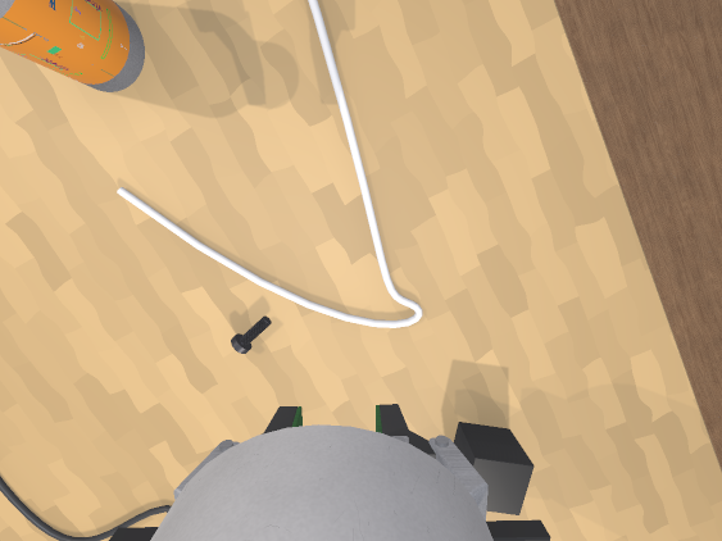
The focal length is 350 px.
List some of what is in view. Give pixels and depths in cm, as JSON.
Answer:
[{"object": "bolt", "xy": [249, 336], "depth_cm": 24.7}, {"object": "block", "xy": [496, 464], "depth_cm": 23.0}]

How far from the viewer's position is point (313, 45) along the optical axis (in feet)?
0.74

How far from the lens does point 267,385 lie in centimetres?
26.5

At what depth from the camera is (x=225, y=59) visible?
0.23 meters

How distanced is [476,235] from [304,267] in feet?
0.40

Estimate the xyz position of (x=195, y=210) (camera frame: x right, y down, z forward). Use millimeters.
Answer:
(-115, -41, 242)

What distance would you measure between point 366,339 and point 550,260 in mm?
143

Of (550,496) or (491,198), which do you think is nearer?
(491,198)

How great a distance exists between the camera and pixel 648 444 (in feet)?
0.90

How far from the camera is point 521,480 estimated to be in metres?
0.23

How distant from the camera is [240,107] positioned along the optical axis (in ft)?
0.76

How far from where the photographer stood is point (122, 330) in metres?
0.26

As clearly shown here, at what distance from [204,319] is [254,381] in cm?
6.0

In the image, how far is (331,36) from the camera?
22.4cm

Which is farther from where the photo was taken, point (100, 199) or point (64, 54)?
point (100, 199)

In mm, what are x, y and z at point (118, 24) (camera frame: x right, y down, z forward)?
(-137, -138, 201)

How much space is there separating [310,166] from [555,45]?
0.17m

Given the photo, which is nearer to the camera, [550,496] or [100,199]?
[100,199]
